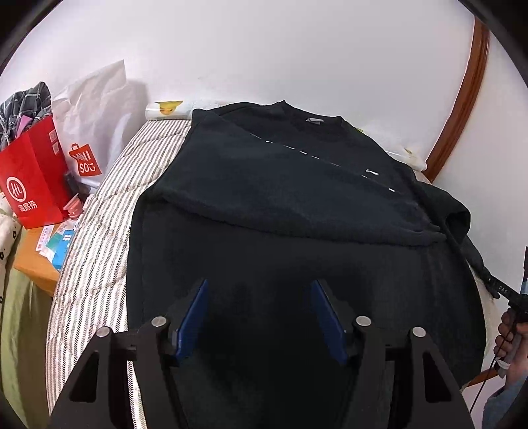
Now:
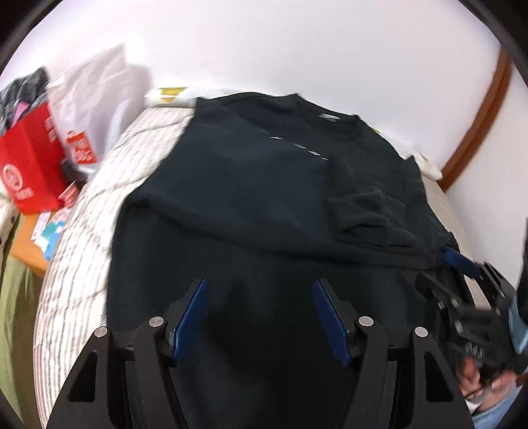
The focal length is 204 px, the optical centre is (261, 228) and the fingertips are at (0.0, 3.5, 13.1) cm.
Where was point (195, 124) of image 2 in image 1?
[197, 132]
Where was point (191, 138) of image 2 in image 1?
[195, 145]
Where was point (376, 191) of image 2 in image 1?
[367, 181]
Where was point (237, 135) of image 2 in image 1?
[235, 140]
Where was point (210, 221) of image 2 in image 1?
[221, 211]
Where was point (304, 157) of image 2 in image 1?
[296, 156]
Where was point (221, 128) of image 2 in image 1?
[220, 134]
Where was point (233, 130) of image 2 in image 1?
[230, 136]
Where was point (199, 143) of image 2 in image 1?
[202, 148]
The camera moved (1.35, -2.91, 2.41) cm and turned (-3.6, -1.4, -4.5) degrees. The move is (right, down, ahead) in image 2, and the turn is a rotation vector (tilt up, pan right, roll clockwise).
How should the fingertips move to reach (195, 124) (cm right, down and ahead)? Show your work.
In image 1: (197, 132)
Lens distortion: too large to triangulate
Depth: about 27.2 cm
Right of the camera: about -10.1 cm
Down from the camera: about -15.9 cm
Offset = (right, down, depth) - fingertips = (-10.1, -15.9, 27.2) - (0.0, 3.5, 13.1) = (-10.1, -19.4, 14.1) cm
Would the fingertips close on that exact spot? no
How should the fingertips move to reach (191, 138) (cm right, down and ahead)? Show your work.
In image 1: (195, 145)
Lens distortion: too large to triangulate
Depth: about 25.1 cm
Right of the camera: about -9.6 cm
Down from the camera: about -12.4 cm
Offset = (right, down, depth) - fingertips = (-9.6, -12.4, 25.1) - (0.0, 3.5, 13.1) = (-9.6, -15.9, 12.0) cm
Would the fingertips close on that exact spot? no
